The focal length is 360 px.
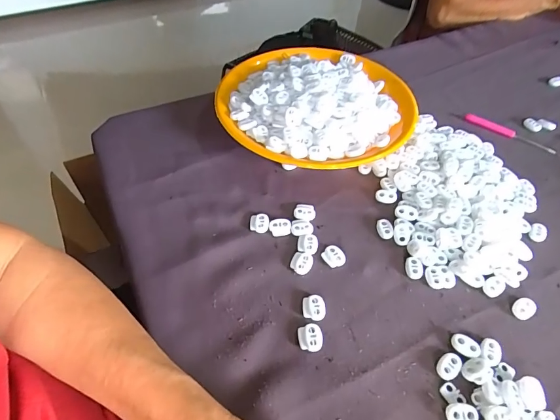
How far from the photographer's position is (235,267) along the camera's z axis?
33.8cm

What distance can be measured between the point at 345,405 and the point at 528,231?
0.264m

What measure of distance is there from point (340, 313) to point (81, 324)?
19.8 cm

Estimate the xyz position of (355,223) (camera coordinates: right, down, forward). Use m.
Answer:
(0.078, 0.014, 0.378)

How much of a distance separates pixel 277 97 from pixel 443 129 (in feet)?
0.740

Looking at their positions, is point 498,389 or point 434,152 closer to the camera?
point 498,389

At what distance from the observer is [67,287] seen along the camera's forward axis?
0.248 metres

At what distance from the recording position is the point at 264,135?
0.410 m

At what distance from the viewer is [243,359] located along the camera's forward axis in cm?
28.6

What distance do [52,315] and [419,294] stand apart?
0.943 feet

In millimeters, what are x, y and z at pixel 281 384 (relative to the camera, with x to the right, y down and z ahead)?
(1, 131, 274)

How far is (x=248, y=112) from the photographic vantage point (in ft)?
1.408

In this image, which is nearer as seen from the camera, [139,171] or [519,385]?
[519,385]

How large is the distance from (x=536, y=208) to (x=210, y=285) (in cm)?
35.5

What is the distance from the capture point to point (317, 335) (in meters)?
0.297

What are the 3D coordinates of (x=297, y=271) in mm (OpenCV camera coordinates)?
(16, 57, 337)

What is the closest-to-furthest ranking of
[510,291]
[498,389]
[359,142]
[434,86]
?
1. [498,389]
2. [510,291]
3. [359,142]
4. [434,86]

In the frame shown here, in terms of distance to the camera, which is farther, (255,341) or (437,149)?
(437,149)

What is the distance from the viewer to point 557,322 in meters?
0.316

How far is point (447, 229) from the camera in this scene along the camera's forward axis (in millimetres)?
364

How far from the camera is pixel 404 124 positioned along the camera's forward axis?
0.436 meters

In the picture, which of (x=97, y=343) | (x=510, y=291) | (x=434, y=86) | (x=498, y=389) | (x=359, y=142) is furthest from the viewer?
(x=434, y=86)

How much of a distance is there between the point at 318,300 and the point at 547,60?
2.002 ft
